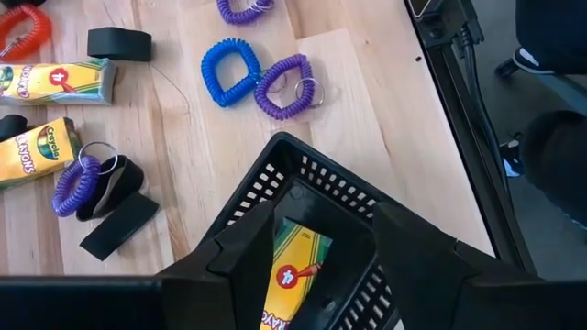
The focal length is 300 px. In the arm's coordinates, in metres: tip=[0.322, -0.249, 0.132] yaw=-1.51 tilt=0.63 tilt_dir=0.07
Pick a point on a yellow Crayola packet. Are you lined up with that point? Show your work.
Yellow Crayola packet: pixel (38, 152)
Going straight down, the gripper lands at: (313, 235)
Offset right in the picture ≈ -0.209 m
Offset up in the picture ≈ 0.063 m
Picture right, in the arm's axes = (cos(yaw), sin(yaw)) = (cos(-1.51), sin(-1.51)) = (0.061, -0.998)
Picture up, in the arm's axes = (-sin(yaw), cos(yaw)) = (0.998, 0.061)
Move = offset right × picture right + offset up × picture up = -0.209 × (0.061, -0.998) + 0.063 × (0.998, 0.061) = (0.050, 0.212) m
Target = tip + move = (0.322, -0.249) + (0.050, 0.212) = (0.372, -0.037) m
Length of the move = √(0.050² + 0.212²) = 0.218 m
Lined up (within 0.02 m)? 0.218 ≥ 0.02, so no
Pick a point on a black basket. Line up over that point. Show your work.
Black basket: pixel (321, 195)
Going straight down, the gripper lands at: (313, 235)
Offset right in the picture ≈ 0.008 m
Offset up in the picture ≈ 0.029 m
Picture right, in the arm's axes = (cos(yaw), sin(yaw)) = (cos(-1.51), sin(-1.51)) = (0.061, -0.998)
Picture up, in the arm's axes = (-sin(yaw), cos(yaw)) = (0.998, 0.061)
Move = offset right × picture right + offset up × picture up = 0.008 × (0.061, -0.998) + 0.029 × (0.998, 0.061) = (0.029, -0.006) m
Target = tip + move = (0.322, -0.249) + (0.029, -0.006) = (0.351, -0.255) m
Length of the move = √(0.029² + (-0.006)²) = 0.030 m
Lined up to begin with (within 0.02 m)? 0.030 ≥ 0.02, so no
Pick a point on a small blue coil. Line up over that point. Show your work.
Small blue coil: pixel (229, 46)
Going straight down, the gripper lands at: (313, 235)
Offset right in the picture ≈ -0.064 m
Offset up in the picture ≈ 0.150 m
Picture right, in the arm's axes = (cos(yaw), sin(yaw)) = (cos(-1.51), sin(-1.51)) = (0.061, -0.998)
Picture up, in the arm's axes = (-sin(yaw), cos(yaw)) = (0.998, 0.061)
Move = offset right × picture right + offset up × picture up = -0.064 × (0.061, -0.998) + 0.150 × (0.998, 0.061) = (0.146, 0.073) m
Target = tip + move = (0.322, -0.249) + (0.146, 0.073) = (0.468, -0.176) m
Length of the move = √(0.146² + 0.073²) = 0.163 m
Lined up to begin with (within 0.02 m)? 0.163 ≥ 0.02, so no
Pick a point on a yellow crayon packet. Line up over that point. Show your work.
Yellow crayon packet: pixel (76, 82)
Going straight down, the gripper lands at: (313, 235)
Offset right in the picture ≈ -0.183 m
Offset up in the picture ≈ 0.117 m
Picture right, in the arm's axes = (cos(yaw), sin(yaw)) = (cos(-1.51), sin(-1.51)) = (0.061, -0.998)
Picture up, in the arm's axes = (-sin(yaw), cos(yaw)) = (0.998, 0.061)
Move = offset right × picture right + offset up × picture up = -0.183 × (0.061, -0.998) + 0.117 × (0.998, 0.061) = (0.106, 0.190) m
Target = tip + move = (0.322, -0.249) + (0.106, 0.190) = (0.428, -0.059) m
Length of the move = √(0.106² + 0.190²) = 0.218 m
Lined up to begin with (within 0.02 m)? 0.218 ≥ 0.02, so no
